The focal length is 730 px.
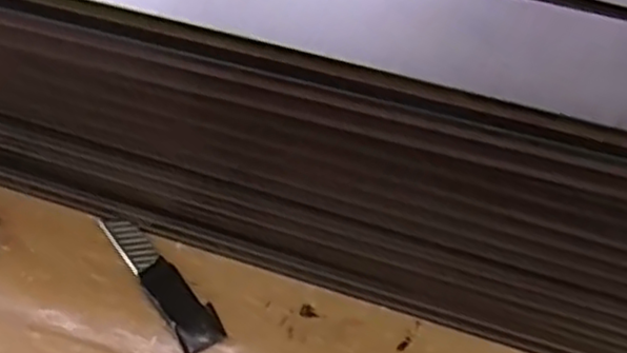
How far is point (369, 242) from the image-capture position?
1.349 ft

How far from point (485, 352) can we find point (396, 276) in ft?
0.211

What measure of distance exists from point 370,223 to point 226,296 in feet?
0.308

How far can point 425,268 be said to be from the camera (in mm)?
410

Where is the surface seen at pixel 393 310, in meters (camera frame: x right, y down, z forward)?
(0.046, 0.077, 0.429)

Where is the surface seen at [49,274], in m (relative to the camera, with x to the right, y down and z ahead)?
(-0.154, 0.057, 0.419)

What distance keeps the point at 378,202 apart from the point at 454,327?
0.095m

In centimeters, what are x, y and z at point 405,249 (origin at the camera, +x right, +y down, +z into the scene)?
(5.0, 4.0, 40.6)

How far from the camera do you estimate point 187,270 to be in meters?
0.422

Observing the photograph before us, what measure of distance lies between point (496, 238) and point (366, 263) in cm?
8.3

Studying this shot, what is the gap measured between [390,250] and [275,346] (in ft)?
0.273

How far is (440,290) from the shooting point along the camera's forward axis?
416 mm

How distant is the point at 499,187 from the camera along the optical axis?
0.340 meters

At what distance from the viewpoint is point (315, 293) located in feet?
1.409

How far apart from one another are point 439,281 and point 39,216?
0.798 ft

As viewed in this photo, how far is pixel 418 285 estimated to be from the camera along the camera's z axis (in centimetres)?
41.9

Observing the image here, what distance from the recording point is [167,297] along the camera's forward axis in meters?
0.411

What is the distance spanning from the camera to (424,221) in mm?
382
